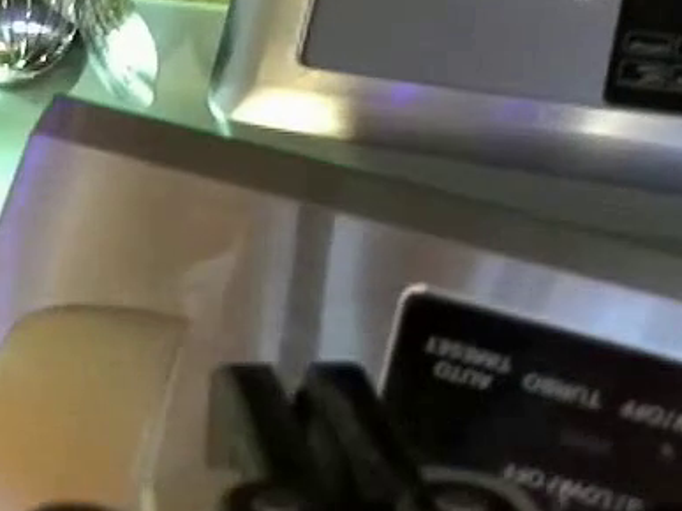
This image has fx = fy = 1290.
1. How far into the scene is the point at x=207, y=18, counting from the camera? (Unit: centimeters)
98.0 centimeters
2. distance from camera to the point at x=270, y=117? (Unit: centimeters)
76.9 centimeters
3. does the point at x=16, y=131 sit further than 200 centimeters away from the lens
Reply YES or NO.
NO
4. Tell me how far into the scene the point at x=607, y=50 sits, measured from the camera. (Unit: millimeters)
754 millimeters
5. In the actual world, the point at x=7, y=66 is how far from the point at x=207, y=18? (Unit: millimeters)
184 millimeters
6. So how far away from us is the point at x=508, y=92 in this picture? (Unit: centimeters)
75.3 centimeters
